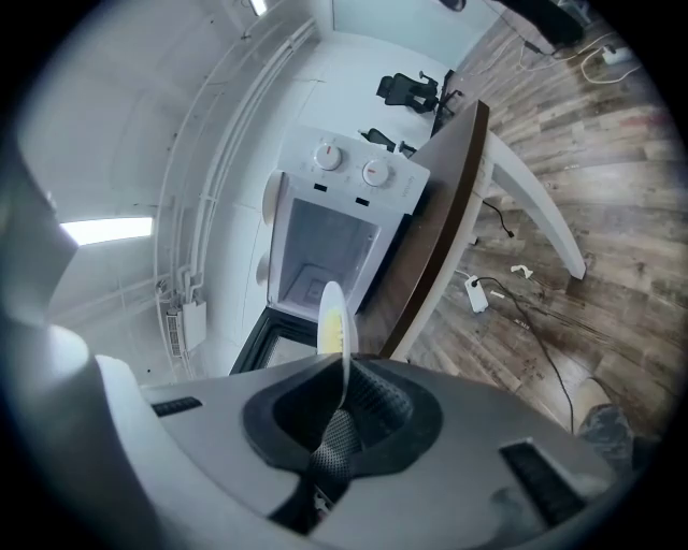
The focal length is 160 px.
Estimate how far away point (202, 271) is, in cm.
198.5
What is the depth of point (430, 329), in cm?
110.1
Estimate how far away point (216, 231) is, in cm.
216.3
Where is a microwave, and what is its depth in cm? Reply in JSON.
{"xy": [338, 198], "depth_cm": 27.2}
